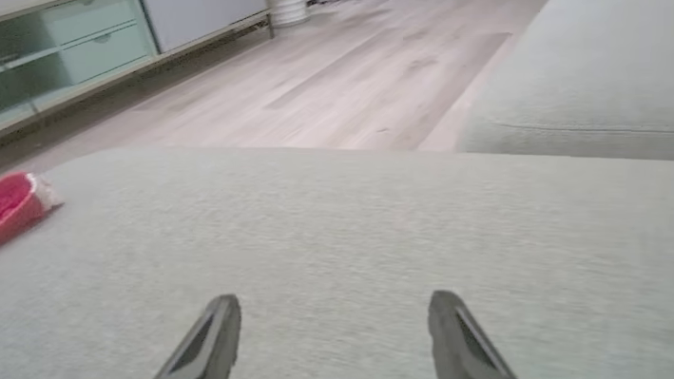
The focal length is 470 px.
Please report the distance between the lens and point 381,213. Write numbers in words.
twenty-eight centimetres
Using depth, how far is point 643,273 from point 514,176? Write numbers in words.
twelve centimetres
How much extra distance from the camera does point 643,273 have compared with point 564,373? Write numbers in words.
four centimetres
Determine whether point 79,105 is positioned at a distance of less than 500 centimetres from the camera. Yes or no?
yes
Of point 651,225 and point 240,130, which sits deeper in the scene?
point 240,130
the depth at point 514,176? Write numbers in words.
thirty-one centimetres
